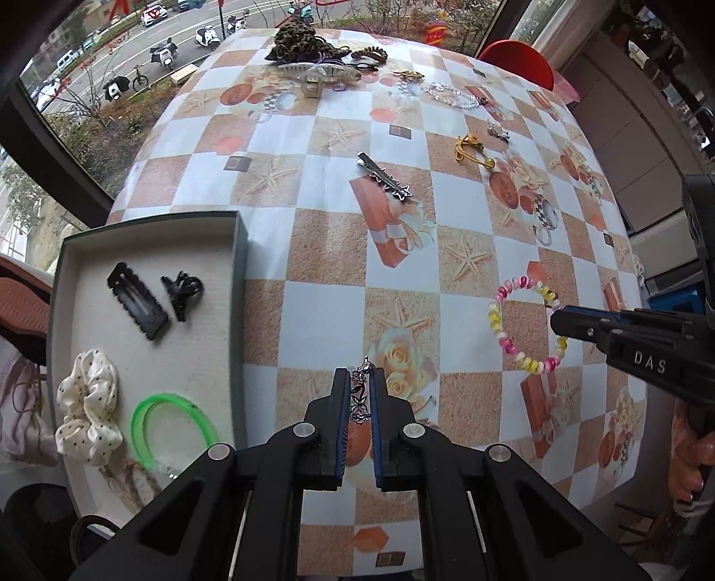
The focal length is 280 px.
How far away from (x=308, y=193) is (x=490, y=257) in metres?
0.18

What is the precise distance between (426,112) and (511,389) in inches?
13.10

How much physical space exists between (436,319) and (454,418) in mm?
86

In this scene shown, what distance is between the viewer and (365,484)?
0.18 metres

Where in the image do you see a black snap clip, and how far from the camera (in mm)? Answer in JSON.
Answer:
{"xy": [136, 301], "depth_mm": 174}

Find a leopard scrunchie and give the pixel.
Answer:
(294, 38)

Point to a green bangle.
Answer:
[172,426]

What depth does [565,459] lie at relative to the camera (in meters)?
0.21

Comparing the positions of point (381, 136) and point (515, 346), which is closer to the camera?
point (515, 346)

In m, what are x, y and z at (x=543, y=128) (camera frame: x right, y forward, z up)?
(0.322, 0.330, 0.312)

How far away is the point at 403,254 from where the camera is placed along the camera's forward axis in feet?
0.76

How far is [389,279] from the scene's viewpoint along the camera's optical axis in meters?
0.22

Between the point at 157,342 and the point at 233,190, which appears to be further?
the point at 233,190

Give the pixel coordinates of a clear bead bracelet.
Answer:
(452, 94)

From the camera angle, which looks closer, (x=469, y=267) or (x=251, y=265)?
(x=251, y=265)

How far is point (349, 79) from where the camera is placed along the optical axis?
0.28m

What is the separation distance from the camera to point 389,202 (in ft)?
0.79

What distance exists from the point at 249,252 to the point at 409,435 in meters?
0.19

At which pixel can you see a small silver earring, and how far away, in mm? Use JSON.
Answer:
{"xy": [496, 131], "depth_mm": 297}

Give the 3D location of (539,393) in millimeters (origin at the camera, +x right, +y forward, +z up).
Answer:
(177, 221, -87)

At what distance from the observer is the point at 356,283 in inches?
8.62

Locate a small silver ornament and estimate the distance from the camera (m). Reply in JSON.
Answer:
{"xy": [361, 393], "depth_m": 0.168}

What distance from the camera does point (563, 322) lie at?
156 millimetres
